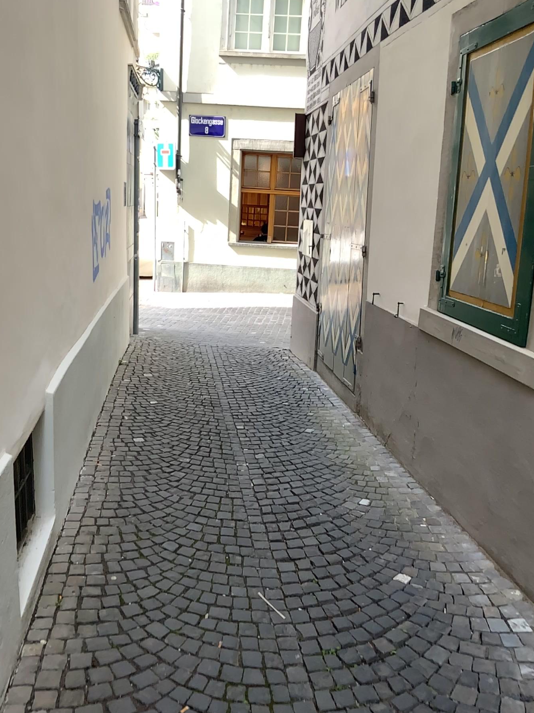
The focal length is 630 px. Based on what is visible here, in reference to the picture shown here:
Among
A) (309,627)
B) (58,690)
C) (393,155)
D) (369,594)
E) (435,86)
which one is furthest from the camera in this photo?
(393,155)

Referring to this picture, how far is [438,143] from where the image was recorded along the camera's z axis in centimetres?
369

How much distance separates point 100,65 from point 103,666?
4026 millimetres

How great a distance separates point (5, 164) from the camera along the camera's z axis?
2004mm

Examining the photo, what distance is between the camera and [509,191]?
9.66 ft

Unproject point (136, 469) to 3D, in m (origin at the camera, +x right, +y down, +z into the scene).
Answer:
(-0.81, 0.70, 3.96)

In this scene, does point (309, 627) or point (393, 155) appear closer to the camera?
point (309, 627)

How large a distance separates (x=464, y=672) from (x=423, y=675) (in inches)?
6.1

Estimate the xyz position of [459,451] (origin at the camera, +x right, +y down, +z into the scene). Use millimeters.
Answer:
(1037, 511, 3447)

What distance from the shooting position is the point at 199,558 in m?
3.02

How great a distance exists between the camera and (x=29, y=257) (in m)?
2.41

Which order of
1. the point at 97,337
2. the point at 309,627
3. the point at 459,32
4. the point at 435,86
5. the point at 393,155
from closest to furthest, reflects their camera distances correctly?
the point at 309,627
the point at 459,32
the point at 435,86
the point at 393,155
the point at 97,337

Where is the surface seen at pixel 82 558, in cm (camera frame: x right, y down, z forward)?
(-83, 91, 290)

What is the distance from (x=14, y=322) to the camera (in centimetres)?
219

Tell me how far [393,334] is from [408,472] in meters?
0.94

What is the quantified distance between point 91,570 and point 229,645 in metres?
0.75

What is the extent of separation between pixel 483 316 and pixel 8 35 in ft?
8.02

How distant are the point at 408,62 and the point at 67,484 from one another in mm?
3309

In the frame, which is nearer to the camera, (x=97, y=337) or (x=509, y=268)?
(x=509, y=268)

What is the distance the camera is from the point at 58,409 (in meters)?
3.06

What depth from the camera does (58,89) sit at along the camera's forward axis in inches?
117

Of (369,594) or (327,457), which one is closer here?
(369,594)

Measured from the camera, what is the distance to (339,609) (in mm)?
2695
